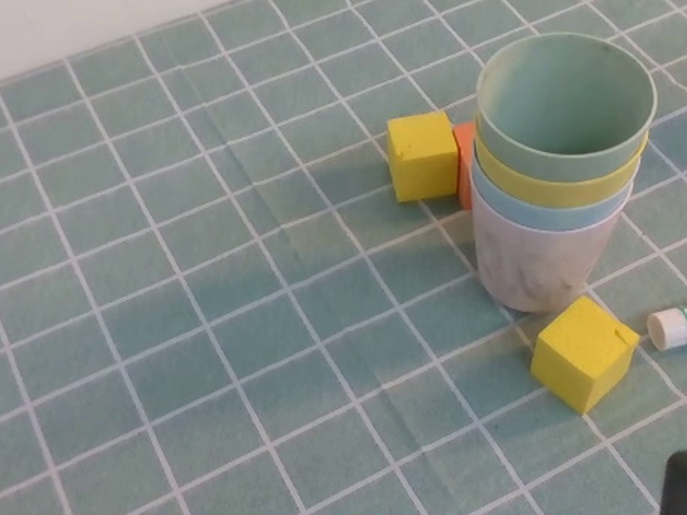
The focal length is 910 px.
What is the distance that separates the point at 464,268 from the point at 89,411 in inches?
8.19

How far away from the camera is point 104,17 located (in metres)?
0.621

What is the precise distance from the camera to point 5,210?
0.543m

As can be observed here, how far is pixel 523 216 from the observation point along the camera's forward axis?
0.400 m

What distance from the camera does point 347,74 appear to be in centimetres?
60.3

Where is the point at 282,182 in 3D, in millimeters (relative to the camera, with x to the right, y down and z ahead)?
(-36, -44, 546)

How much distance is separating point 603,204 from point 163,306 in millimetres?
238

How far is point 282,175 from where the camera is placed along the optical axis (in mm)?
550

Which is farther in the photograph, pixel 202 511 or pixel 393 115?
pixel 393 115

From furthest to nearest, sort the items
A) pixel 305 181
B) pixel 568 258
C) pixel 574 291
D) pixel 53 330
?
1. pixel 305 181
2. pixel 53 330
3. pixel 574 291
4. pixel 568 258

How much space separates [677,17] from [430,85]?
0.592 ft

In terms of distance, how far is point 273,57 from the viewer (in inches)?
24.23

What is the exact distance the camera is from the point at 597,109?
0.414 meters

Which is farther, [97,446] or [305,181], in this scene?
[305,181]

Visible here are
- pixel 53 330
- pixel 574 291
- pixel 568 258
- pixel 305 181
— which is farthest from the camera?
pixel 305 181

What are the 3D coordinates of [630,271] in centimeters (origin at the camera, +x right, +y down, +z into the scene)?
(15.6, 0.8, 49.2)

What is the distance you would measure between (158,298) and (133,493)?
0.111 metres

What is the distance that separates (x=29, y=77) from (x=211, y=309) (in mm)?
230

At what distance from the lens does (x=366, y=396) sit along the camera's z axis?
1.488 ft

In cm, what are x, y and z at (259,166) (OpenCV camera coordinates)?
(-5.0, -5.5, 55.5)

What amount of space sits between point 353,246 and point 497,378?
0.114m

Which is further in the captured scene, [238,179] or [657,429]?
[238,179]

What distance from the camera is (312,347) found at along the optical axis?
1.553ft
